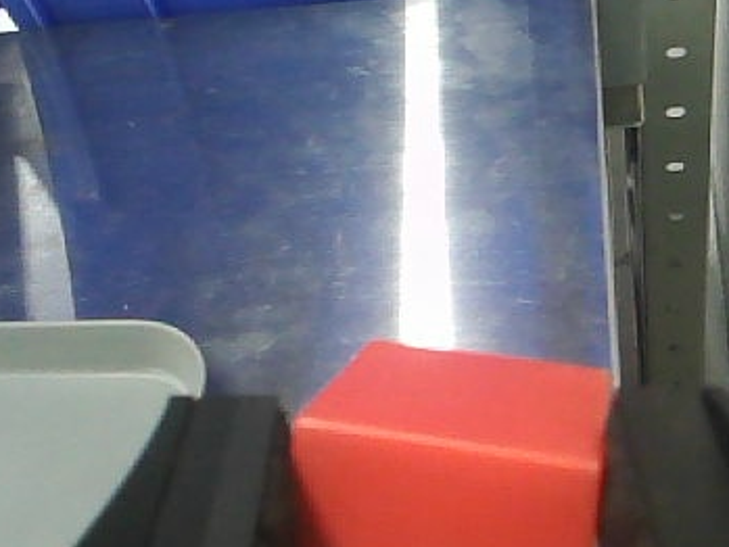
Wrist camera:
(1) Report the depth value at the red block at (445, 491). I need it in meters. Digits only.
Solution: 0.107
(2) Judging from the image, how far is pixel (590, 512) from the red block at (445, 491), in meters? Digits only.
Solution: 0.014
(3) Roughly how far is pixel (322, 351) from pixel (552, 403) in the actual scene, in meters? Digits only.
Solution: 0.245
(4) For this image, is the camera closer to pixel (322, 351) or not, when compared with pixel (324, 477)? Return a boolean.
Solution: false
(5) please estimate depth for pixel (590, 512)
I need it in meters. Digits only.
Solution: 0.105
